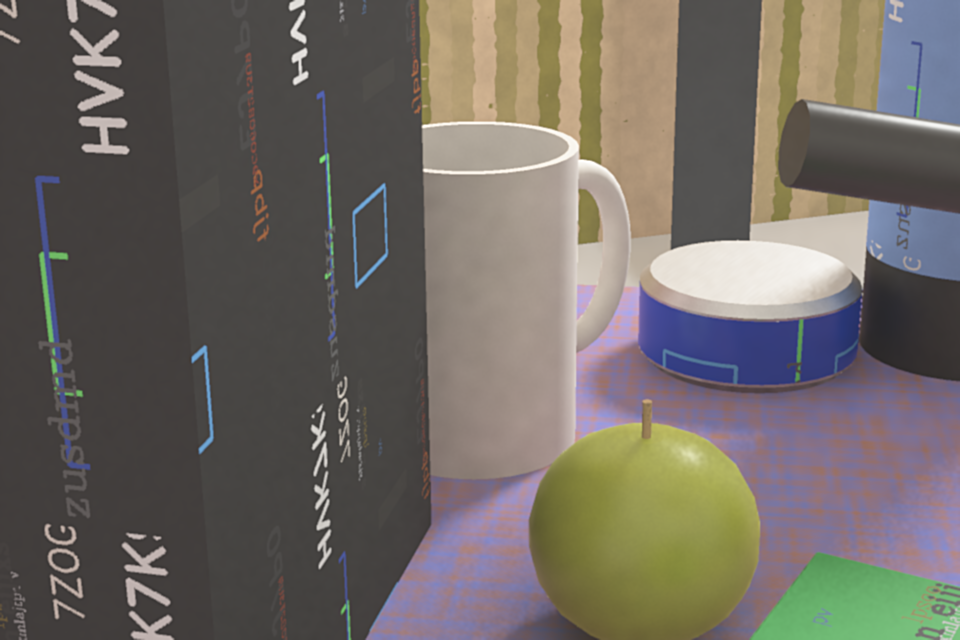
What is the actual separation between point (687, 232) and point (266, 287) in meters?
2.759

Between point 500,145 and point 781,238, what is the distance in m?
3.136

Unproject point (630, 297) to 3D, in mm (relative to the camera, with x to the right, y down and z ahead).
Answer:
(66, -10, 684)

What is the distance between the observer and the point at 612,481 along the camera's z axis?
0.399 meters

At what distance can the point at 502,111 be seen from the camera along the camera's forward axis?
3.406 meters

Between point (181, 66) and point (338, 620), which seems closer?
point (181, 66)

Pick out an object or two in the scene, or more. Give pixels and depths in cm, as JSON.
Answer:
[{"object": "can", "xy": [749, 316], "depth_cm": 57.0}]

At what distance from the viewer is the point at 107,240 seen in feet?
0.962

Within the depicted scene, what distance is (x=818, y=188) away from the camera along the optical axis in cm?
38.6

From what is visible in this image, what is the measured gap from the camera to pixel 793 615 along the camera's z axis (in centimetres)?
31.5

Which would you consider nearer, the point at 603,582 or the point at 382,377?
the point at 603,582

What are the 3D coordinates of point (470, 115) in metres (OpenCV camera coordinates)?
(-0.020, -0.441, 3.385)

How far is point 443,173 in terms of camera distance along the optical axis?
1.586 ft

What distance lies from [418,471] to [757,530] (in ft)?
0.352

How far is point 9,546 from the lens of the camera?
323mm

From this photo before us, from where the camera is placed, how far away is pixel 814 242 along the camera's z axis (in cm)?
357.2

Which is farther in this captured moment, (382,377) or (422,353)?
(422,353)

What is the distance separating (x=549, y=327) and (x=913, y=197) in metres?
0.153
